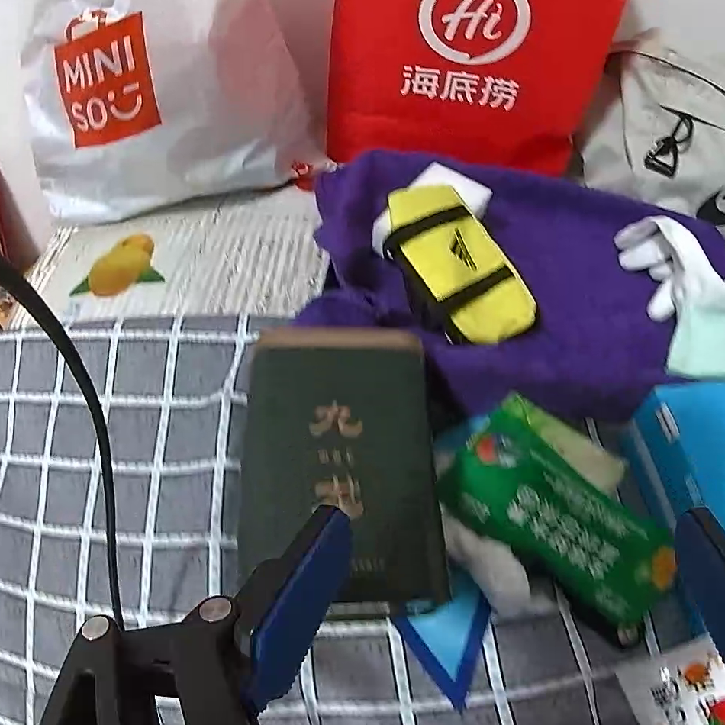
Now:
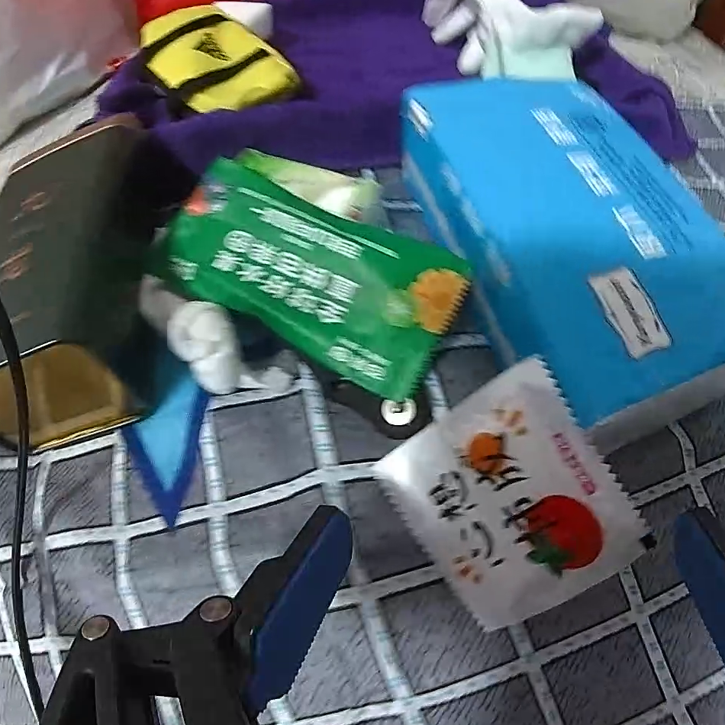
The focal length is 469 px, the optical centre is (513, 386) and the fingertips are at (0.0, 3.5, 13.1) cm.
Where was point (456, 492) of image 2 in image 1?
[672, 692]
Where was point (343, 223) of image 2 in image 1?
[611, 502]
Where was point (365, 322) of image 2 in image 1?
[620, 578]
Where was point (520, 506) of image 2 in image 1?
[708, 700]
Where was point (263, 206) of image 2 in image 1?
[552, 475]
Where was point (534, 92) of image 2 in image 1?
out of view
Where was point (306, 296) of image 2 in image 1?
[581, 554]
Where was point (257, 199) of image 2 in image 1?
[546, 467]
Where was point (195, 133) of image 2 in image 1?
[469, 366]
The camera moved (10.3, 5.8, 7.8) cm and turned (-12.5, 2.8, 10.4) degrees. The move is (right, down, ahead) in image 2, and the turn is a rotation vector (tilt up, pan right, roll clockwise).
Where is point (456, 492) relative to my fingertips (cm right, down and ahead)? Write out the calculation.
Same point in image 1: (672, 692)
Lens distortion: too large to triangulate
Depth by eye ≈ 13.1 cm
Right of the camera = (x − centre x) × depth ÷ focal length = (456 − 513) × 13.1 ÷ 469 = -1.6 cm
Down from the camera = (y − centre y) × depth ÷ focal length = (492 − 386) × 13.1 ÷ 469 = 3.0 cm
Offset = (right, down, depth) − fingertips = (-1.6, 3.0, 13.1) − (0.0, 3.5, 13.1) = (-1.6, -0.5, 0.0) cm
Between the fingers? yes
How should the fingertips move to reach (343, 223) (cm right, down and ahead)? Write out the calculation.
Same point in image 1: (611, 502)
Lens distortion: too large to triangulate
Depth by eye ≈ 15.3 cm
Right of the camera ≈ -6.1 cm
Down from the camera ≈ -5.8 cm
Offset = (right, down, depth) − fingertips = (-6.1, -5.8, 15.3) − (0.0, 3.5, 13.1) = (-6.1, -9.3, 2.2) cm
Between the fingers? no
